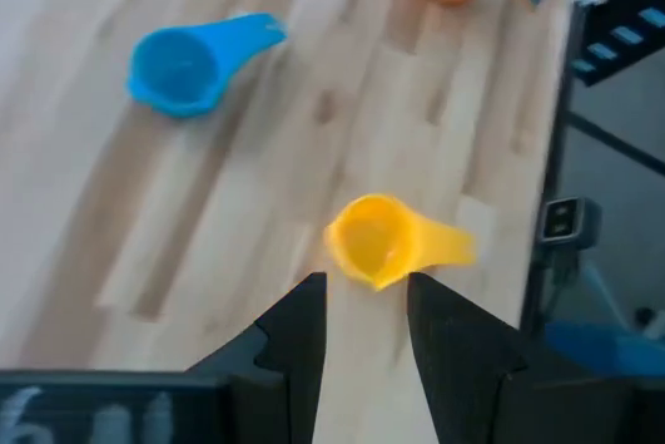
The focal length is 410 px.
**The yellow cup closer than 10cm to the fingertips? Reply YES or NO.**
NO

